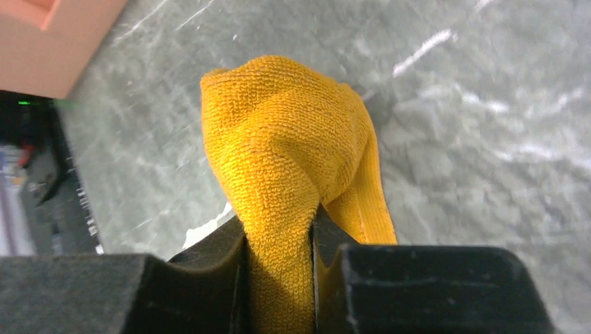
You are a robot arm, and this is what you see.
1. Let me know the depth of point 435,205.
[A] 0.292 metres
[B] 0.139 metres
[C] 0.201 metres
B
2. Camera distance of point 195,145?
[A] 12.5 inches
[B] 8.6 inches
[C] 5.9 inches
B
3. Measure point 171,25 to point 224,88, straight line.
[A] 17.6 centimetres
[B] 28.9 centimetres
A
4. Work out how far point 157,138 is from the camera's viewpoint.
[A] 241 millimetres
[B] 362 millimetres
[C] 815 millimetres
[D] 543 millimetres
A
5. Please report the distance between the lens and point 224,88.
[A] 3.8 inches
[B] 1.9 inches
A
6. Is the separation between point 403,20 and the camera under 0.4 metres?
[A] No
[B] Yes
B
